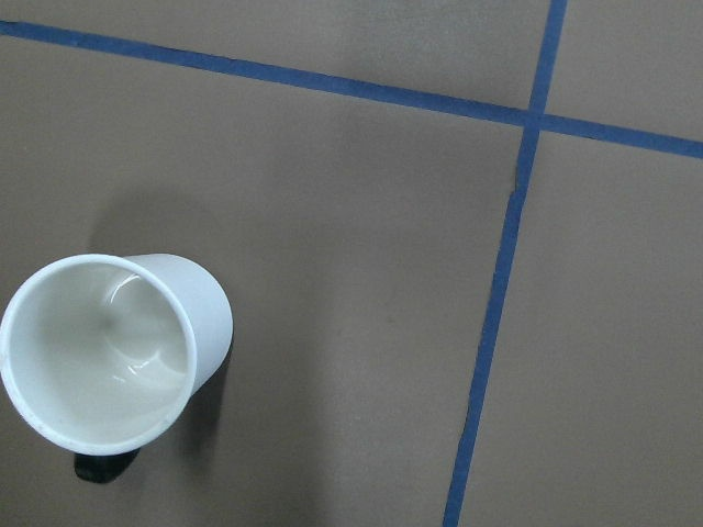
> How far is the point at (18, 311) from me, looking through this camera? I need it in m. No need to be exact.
Roughly 0.24 m.
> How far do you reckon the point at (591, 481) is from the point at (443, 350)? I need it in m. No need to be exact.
The distance is about 0.13 m.
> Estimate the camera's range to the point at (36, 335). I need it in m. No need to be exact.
It's 0.26 m away.
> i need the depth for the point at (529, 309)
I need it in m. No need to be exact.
0.32 m from the camera.
